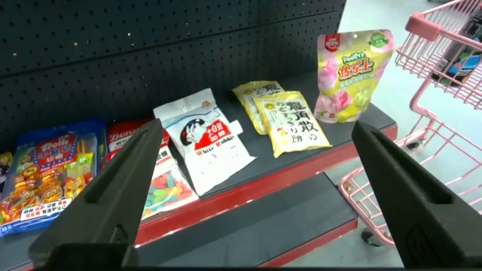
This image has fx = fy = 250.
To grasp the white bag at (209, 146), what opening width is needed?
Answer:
about 117 mm
